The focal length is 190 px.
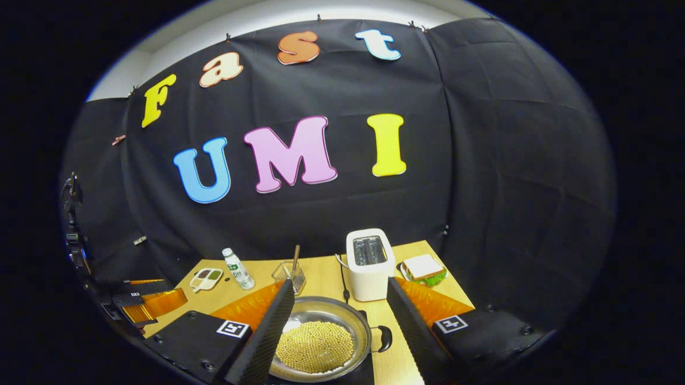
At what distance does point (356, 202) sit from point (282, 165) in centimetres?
38.1

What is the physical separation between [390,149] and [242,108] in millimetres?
714

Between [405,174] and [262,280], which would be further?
[405,174]

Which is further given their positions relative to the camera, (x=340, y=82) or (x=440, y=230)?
(x=440, y=230)

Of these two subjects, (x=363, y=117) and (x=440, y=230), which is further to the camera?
(x=440, y=230)

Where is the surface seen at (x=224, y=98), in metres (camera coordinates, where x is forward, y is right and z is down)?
(0.664, -0.558, -0.517)

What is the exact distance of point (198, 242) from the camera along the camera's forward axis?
0.78m

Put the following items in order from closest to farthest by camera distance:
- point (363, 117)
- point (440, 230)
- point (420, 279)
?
point (420, 279), point (363, 117), point (440, 230)

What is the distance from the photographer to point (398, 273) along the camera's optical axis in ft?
1.92

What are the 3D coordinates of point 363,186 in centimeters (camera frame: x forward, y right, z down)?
(84.8, 9.4, -2.9)

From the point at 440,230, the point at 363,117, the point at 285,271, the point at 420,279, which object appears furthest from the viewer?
the point at 440,230

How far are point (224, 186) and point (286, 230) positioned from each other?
393 mm

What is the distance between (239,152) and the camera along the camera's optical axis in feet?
2.48

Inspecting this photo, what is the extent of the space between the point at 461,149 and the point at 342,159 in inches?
23.88

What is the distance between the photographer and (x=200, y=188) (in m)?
0.73

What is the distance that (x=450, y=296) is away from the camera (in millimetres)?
406

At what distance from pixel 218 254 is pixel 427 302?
1.10 m

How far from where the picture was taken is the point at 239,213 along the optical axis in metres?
0.82

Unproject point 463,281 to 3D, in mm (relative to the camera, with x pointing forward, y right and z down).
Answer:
(826, 724, 584)

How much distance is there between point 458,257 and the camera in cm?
87.9

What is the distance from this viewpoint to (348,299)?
49.3cm

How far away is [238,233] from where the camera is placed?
84.2 centimetres

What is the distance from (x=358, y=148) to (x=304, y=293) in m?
0.69
